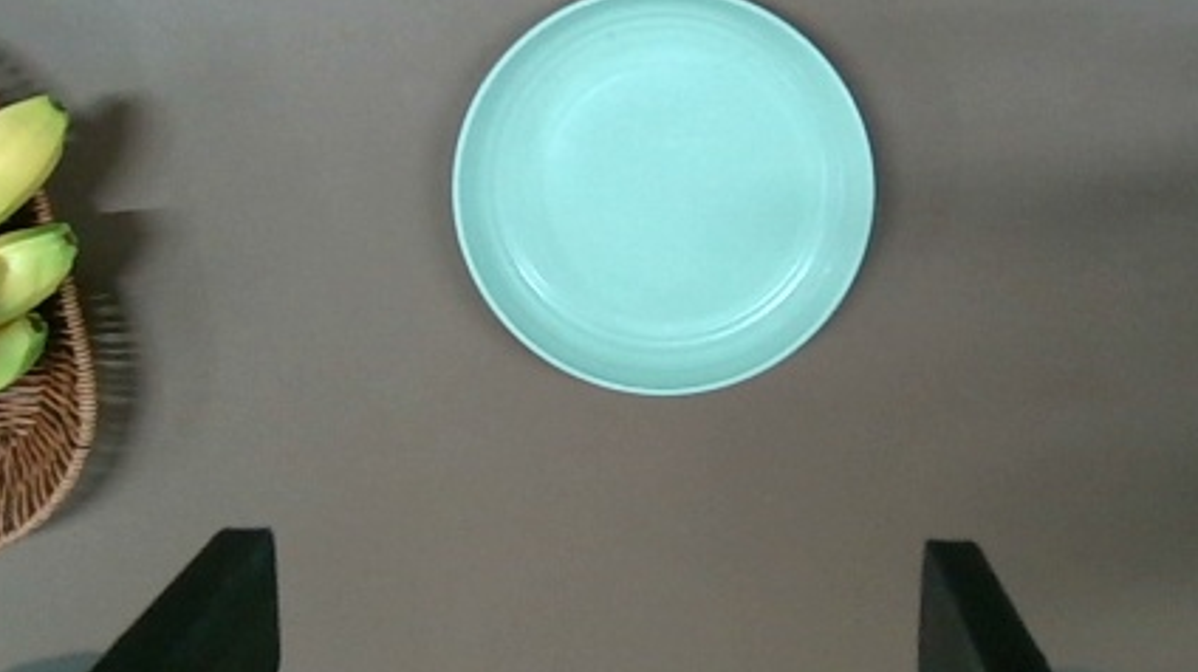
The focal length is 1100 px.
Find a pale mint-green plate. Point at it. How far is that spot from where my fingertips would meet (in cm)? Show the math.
Where the fingertips would meet: pixel (601, 601), depth ≈ 16.4 cm
Pale mint-green plate: pixel (665, 168), depth ≈ 53.6 cm
Ahead = object depth − fingertip depth = 53.6 − 16.4 = 37.2 cm
Right of the fingertips ≈ 0.8 cm
Down from the fingertips ≈ -7.2 cm
Total distance = √(ahead² + right² + down²) = √(37.2² + 0.8² + (-7.2)²) = 37.9 cm
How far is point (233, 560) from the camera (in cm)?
13.8
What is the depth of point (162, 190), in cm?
54.2
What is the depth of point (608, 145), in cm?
53.4
